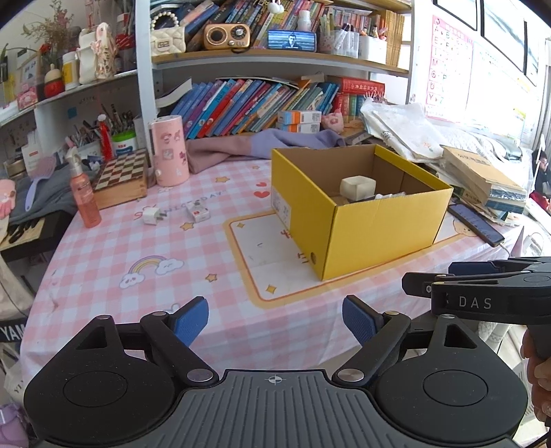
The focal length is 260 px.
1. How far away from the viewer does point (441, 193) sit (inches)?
about 12.9 in
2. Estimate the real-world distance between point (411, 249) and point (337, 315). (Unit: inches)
about 6.8 in
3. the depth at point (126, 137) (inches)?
about 26.6 in
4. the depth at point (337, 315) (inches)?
about 12.9 in
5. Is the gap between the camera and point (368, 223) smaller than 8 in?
no
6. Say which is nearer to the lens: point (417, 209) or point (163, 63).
point (417, 209)
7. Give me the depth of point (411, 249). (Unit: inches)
about 15.1 in
